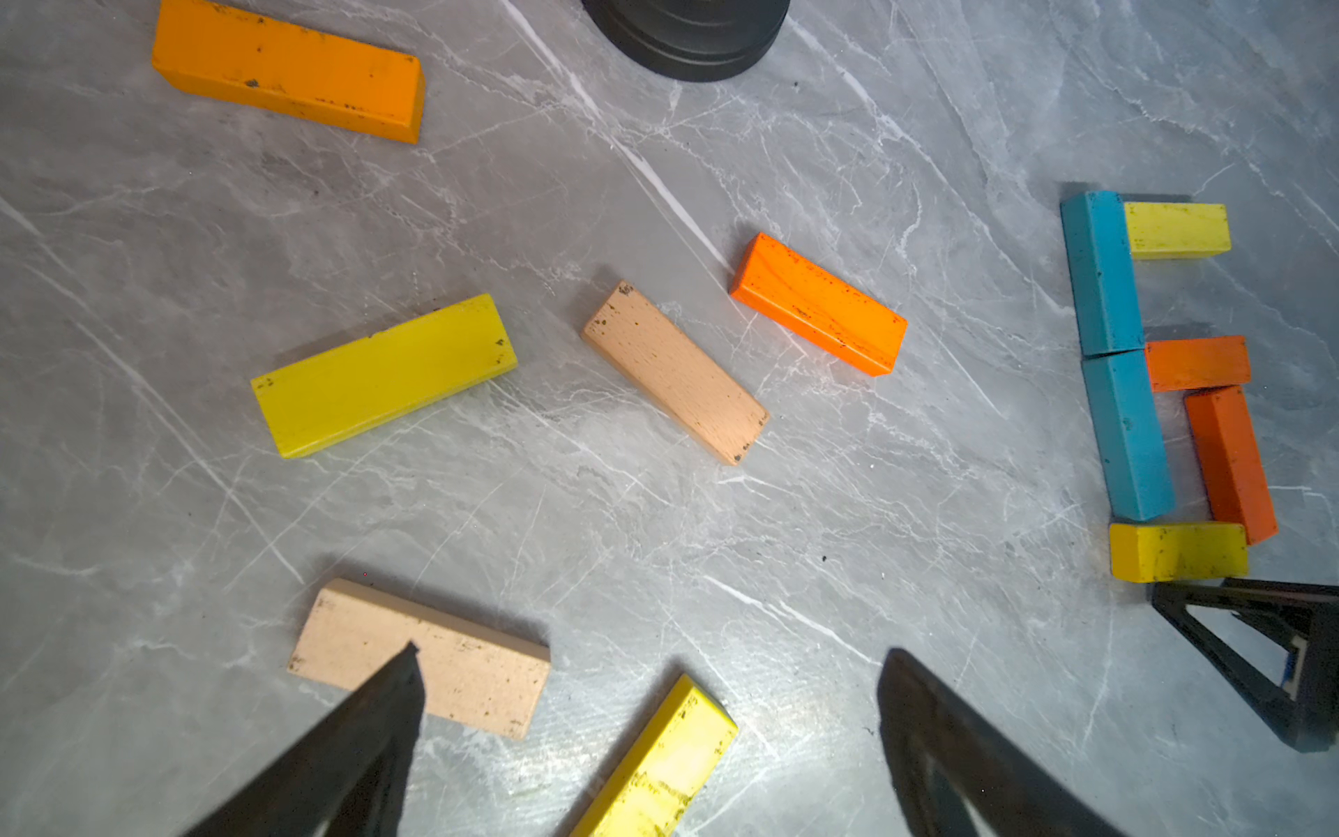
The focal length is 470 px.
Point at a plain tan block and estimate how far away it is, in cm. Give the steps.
Location: (485, 672)
Endpoints: (307, 622), (538, 699)
Apparent size = √((538 - 307)² + (699 - 622)²) = 243 px
True size ≈ 8.8 cm
Distance = focal length · true size / apparent size = 470 · 8.8 / 243 = 17.0 cm
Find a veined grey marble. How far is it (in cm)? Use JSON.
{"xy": [216, 236], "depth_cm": 18.1}
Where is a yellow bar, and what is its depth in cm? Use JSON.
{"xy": [323, 399], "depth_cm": 17.3}
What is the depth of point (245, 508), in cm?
17.7
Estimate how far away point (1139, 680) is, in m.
0.28
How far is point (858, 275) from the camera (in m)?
0.25
